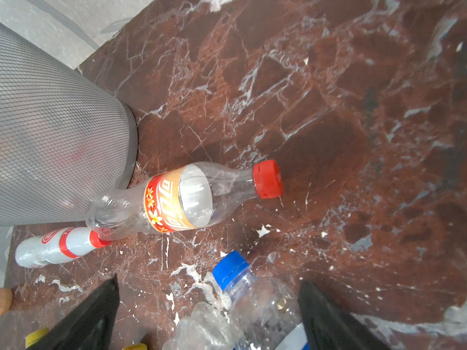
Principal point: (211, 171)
Q: How would the fingertips need to move, in centimeters along the camera axes x forward, y right, z up, to reach the bottle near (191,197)? Give x, y, z.
A: [8.0, -1.2, 3.3]
